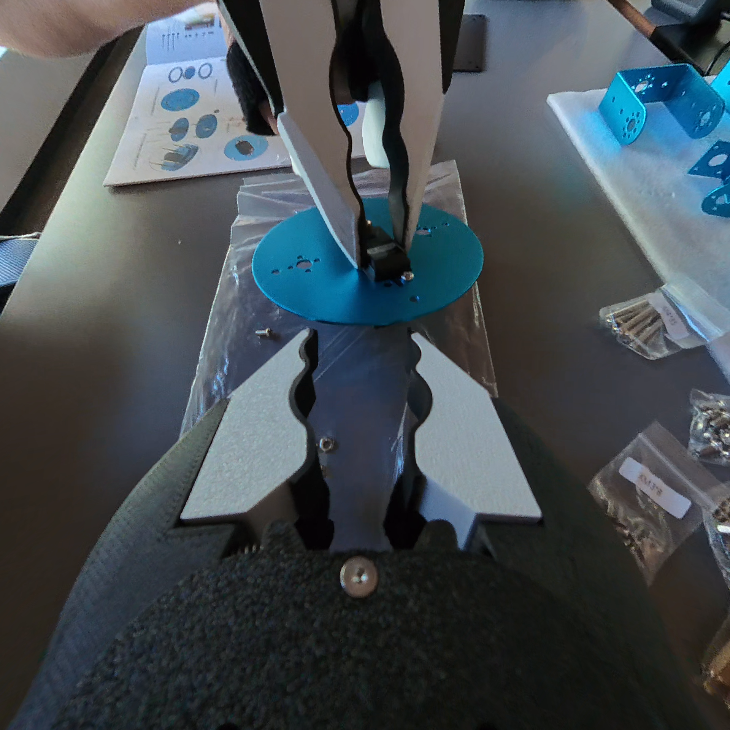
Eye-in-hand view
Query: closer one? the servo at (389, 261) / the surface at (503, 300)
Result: The servo at (389, 261) is closest.
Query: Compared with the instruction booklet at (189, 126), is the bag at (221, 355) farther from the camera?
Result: Nope
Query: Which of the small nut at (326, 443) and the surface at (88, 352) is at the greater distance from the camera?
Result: The surface at (88, 352), I'd say.
